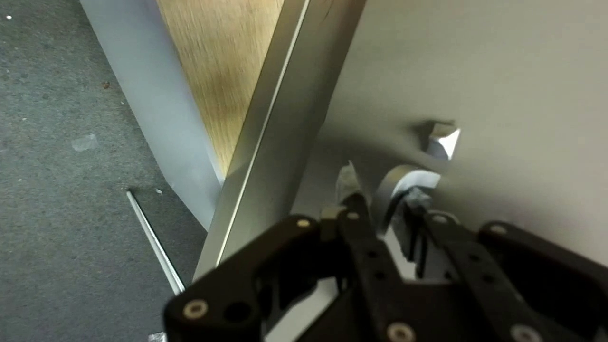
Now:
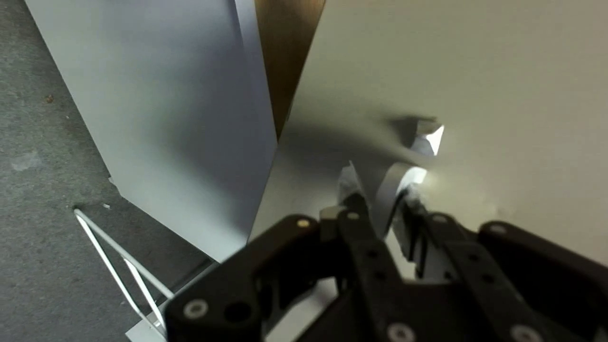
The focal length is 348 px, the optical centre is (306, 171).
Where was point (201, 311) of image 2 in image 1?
on the gripper
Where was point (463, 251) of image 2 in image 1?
on the gripper
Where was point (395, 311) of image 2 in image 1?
on the gripper
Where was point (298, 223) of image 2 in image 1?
on the gripper
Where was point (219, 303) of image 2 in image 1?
on the gripper
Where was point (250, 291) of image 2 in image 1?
on the gripper
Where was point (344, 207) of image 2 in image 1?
on the gripper
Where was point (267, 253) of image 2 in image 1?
on the gripper
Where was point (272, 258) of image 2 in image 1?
on the gripper
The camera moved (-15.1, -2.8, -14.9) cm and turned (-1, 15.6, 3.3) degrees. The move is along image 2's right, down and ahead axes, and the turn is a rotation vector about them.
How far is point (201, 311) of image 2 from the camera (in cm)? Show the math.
Match in image 1: it moves with the camera, so can't triangulate
Depth by eye ≈ 8.1 cm
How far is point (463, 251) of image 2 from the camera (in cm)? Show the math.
Match in image 1: it moves with the camera, so can't triangulate
Depth by eye ≈ 10.0 cm
